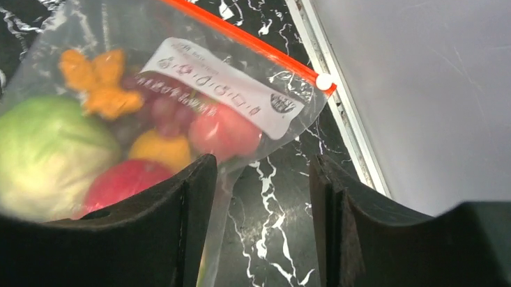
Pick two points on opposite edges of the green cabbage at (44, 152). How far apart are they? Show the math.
Real size: about 9.0 cm
Edges: (1, 206), (81, 109)
Size in pixels = sqrt((81 - 1)^2 + (206 - 109)^2) = 126 px
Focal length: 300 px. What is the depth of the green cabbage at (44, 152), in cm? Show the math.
Distance = focal length * real size / size in pixels = 300 * 9.0 / 126 = 21.4 cm
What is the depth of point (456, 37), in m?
0.222
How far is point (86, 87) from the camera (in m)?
0.236
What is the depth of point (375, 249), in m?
0.065
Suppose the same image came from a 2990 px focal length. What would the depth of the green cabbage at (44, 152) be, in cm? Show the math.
Distance = focal length * real size / size in pixels = 2990 * 9.0 / 126 = 213.6 cm
